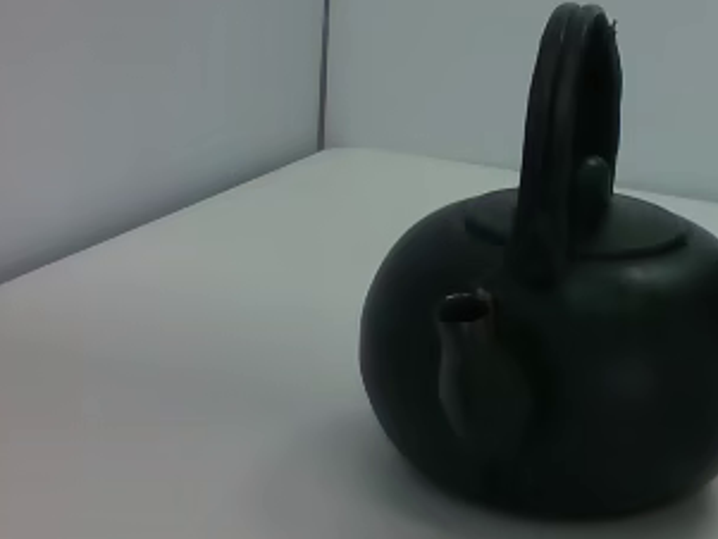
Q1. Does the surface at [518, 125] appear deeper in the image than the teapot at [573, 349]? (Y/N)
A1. Y

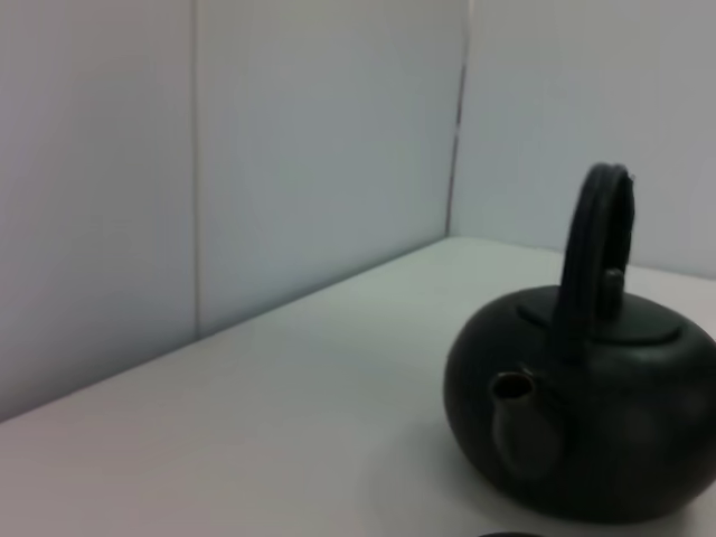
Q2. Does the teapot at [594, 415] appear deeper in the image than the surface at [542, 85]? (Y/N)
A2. N

